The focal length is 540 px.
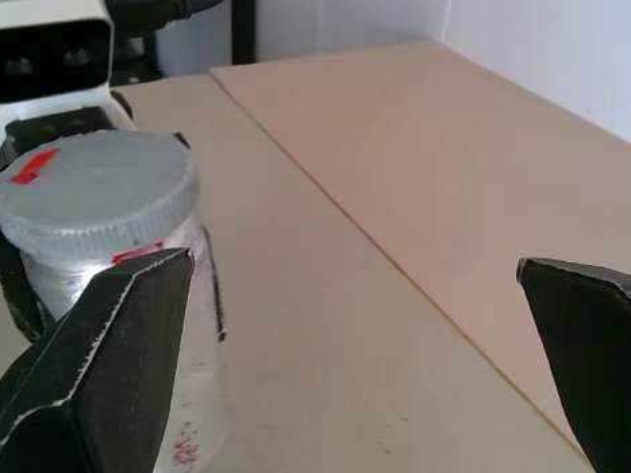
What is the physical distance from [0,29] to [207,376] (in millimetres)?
120

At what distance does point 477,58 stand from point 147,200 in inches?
30.14

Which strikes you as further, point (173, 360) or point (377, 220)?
point (377, 220)

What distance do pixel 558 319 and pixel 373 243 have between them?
1.160 ft

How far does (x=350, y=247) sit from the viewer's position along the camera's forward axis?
0.438 m

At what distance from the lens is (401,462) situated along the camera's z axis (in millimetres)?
293

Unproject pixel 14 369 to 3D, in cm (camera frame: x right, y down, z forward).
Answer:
(-3.5, 1.5, 6.2)

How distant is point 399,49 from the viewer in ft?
2.790

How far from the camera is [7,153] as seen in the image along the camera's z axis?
0.572 ft

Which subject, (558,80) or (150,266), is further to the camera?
(558,80)

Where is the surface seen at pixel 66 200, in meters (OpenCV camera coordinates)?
(-0.061, -0.009, 0.130)

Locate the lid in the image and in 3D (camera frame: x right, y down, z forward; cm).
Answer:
(92, 188), at (-5.6, -1.2, 13.3)

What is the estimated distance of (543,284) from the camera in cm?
9.4

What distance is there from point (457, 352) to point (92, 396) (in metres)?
0.325

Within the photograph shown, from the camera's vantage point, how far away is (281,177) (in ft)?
1.699

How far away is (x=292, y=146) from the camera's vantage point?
0.564 metres

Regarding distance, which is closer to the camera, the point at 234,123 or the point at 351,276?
the point at 351,276

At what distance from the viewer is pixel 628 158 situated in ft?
1.944
